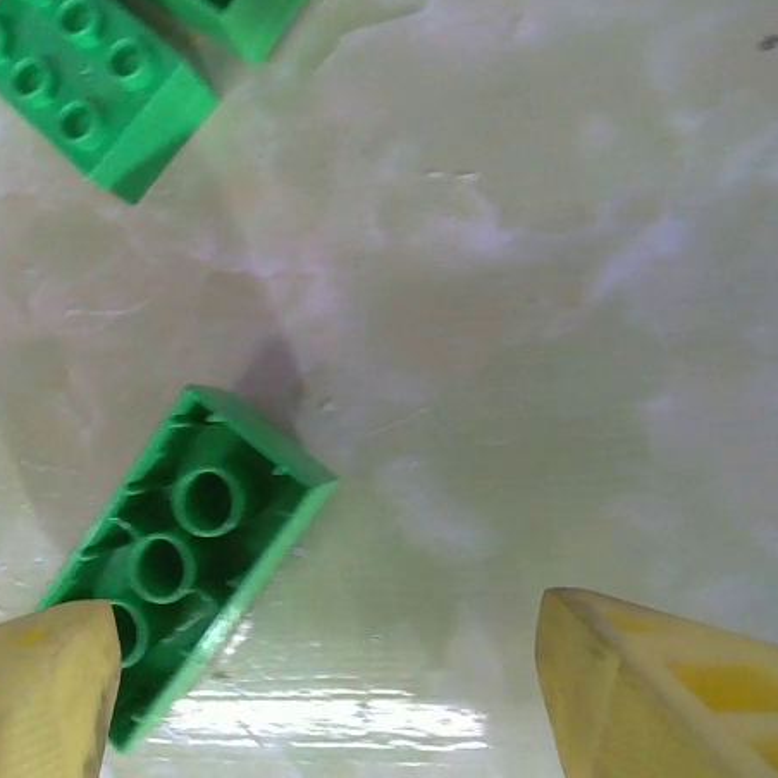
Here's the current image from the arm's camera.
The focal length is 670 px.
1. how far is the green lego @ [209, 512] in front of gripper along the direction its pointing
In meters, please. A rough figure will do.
0.04 m
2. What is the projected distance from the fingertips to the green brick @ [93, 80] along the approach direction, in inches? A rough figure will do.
3 in
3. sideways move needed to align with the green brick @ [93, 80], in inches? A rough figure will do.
2 in left
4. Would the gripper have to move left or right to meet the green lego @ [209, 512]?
left
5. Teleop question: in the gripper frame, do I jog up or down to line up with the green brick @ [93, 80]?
up
